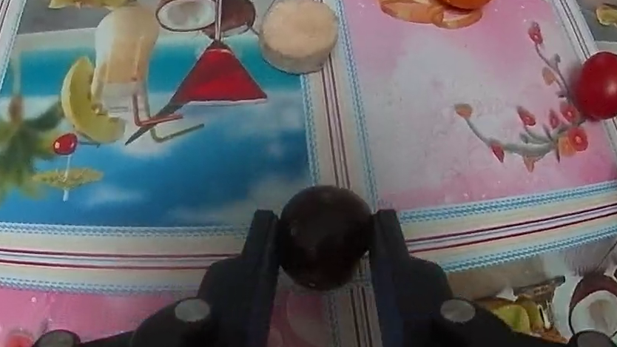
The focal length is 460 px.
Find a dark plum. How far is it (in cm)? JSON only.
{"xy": [328, 237], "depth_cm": 11.1}
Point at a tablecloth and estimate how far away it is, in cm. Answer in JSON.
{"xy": [441, 71], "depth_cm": 18.6}
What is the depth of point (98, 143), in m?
0.145
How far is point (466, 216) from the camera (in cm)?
15.5
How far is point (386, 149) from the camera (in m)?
0.163
